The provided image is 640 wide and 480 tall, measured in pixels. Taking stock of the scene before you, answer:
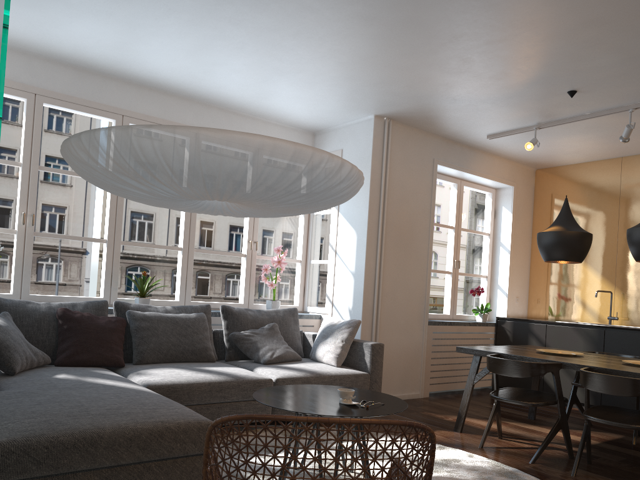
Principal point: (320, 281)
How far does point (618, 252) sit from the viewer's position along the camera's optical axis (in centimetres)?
621

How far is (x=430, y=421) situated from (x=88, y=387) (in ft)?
9.40

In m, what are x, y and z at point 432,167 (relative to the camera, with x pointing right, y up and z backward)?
(1.19, 1.21, -5.86)

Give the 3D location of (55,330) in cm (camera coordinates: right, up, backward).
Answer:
(-184, -34, -385)

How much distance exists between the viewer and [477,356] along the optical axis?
14.5 ft

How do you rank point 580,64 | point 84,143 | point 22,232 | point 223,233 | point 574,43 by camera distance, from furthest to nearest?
1. point 223,233
2. point 22,232
3. point 580,64
4. point 574,43
5. point 84,143

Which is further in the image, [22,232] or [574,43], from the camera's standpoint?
[22,232]

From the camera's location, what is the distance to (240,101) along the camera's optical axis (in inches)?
204

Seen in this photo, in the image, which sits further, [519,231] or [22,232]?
[519,231]

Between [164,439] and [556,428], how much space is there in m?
2.67

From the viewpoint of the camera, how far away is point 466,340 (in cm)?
628

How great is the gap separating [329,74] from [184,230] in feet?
6.37

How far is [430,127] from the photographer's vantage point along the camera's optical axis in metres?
5.62

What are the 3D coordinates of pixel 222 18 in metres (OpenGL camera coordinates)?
(-0.64, 1.71, -3.60)

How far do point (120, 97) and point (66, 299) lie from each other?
1792 mm

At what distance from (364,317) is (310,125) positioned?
2107 millimetres

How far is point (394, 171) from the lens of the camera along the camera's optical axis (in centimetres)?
552

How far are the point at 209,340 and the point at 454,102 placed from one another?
2.94 m

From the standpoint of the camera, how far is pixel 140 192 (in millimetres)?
2559

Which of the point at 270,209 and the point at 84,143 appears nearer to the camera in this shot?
the point at 84,143

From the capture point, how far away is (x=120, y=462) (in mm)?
2363

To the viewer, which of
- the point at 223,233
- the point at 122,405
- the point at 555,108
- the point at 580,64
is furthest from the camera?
the point at 223,233

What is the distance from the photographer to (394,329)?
18.3 feet
